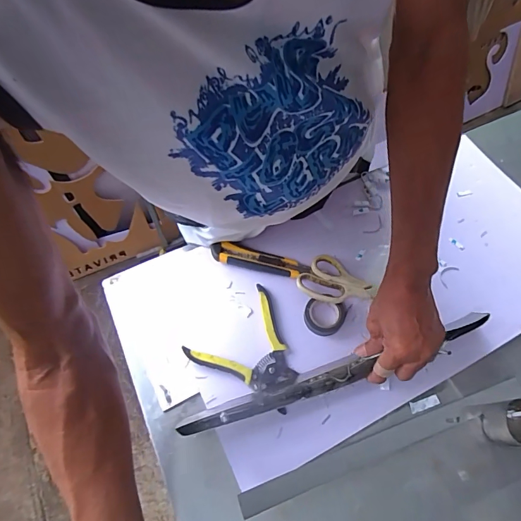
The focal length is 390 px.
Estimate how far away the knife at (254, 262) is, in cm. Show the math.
Edges: (210, 248), (311, 271)
Physical span across the view ≈ 15.4 cm
Apparent span = √((311 − 210)² + (271 − 248)²) = 104 px
Distance from the camera = focal length × physical span / apparent span = 390 × 15.4 / 104 = 57.8 cm
